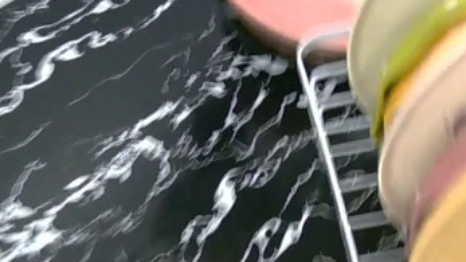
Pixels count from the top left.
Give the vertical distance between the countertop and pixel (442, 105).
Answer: 15.2 cm
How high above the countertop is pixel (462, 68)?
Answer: 16.8 cm
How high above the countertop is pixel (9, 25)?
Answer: 0.0 cm
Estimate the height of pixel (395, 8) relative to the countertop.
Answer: 14.2 cm
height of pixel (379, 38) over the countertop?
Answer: 12.6 cm
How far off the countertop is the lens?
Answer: 38.0 cm
